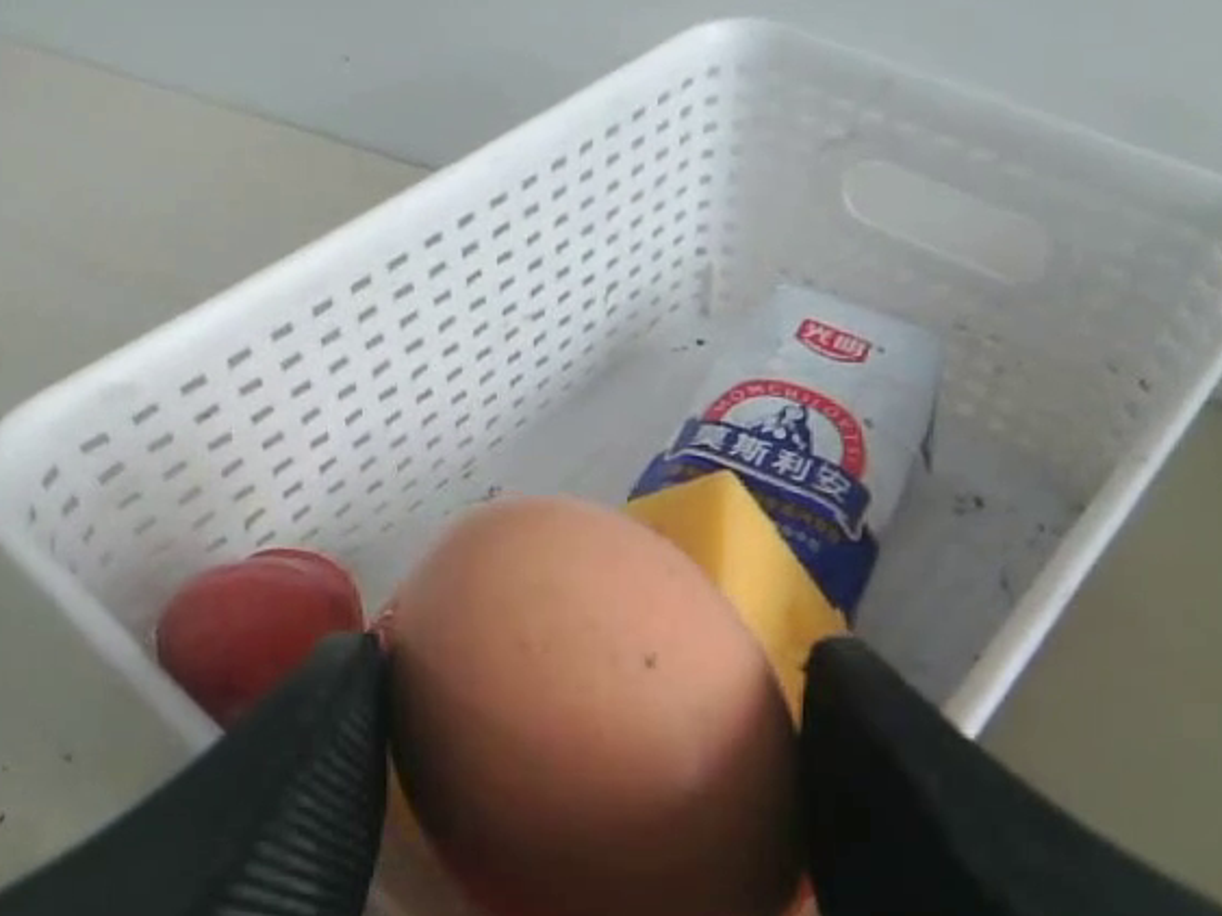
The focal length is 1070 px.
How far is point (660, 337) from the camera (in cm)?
31.3
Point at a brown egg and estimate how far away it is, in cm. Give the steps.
Position in the image: (591, 700)
Endpoints: (397, 759), (791, 725)
Span in the image = √((791 − 397)² + (759 − 725)²) = 395 px
Physical span ≈ 4.0 cm
Depth = focal length × physical span ÷ span in the image = 1070 × 4.0 ÷ 395 = 10.8 cm
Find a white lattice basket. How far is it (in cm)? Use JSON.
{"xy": [550, 244], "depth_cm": 25.8}
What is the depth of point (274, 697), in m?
0.099
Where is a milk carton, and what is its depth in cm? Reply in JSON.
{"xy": [823, 430], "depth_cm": 22.6}
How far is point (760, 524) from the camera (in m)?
0.174
